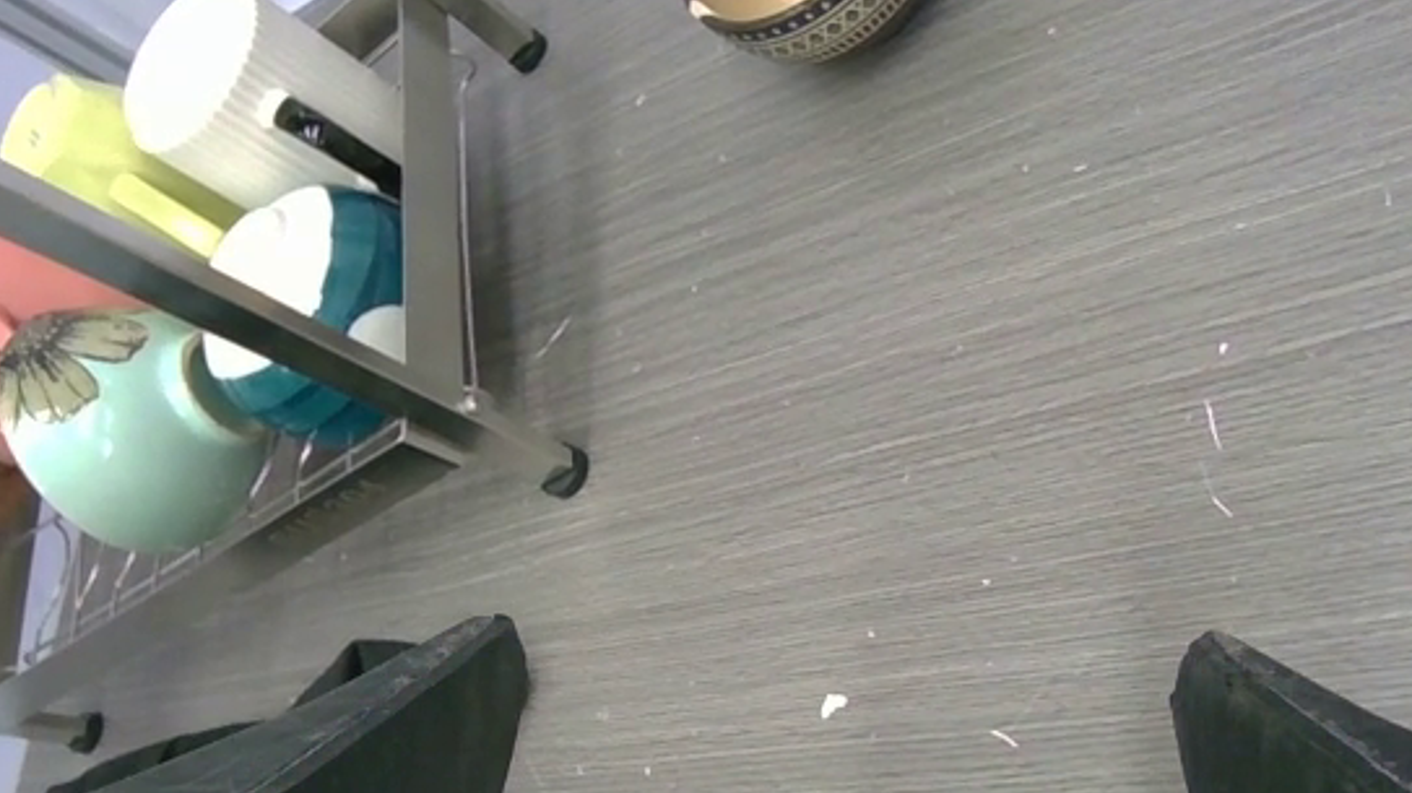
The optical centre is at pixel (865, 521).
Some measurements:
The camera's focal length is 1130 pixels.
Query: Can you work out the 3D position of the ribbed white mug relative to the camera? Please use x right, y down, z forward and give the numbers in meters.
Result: (-0.262, -0.188, 0.461)
